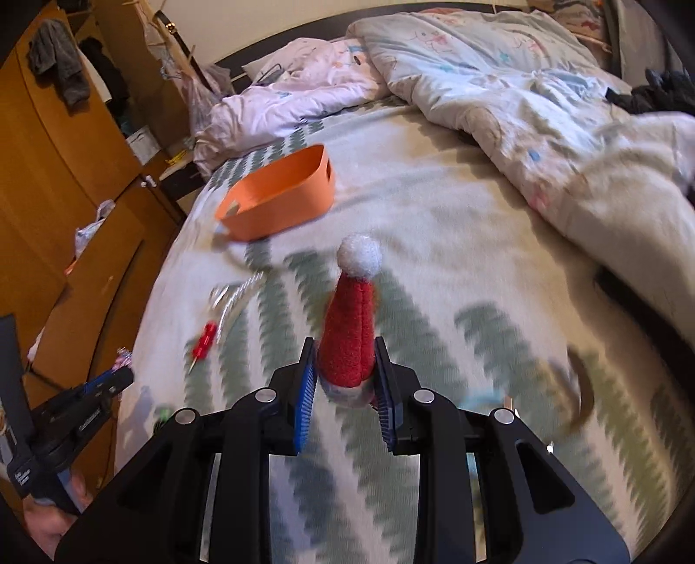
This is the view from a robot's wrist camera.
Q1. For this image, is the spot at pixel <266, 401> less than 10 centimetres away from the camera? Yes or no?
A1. Yes

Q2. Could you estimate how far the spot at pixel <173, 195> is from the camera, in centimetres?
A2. Somewhere near 135.5 centimetres.

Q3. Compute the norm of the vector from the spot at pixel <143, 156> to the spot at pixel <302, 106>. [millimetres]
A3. Around 1289 millimetres.

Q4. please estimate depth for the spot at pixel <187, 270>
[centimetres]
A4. Close to 43.2 centimetres.

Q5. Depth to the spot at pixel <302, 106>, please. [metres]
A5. I'd estimate 0.687 metres.

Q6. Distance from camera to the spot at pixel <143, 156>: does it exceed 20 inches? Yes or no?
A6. Yes

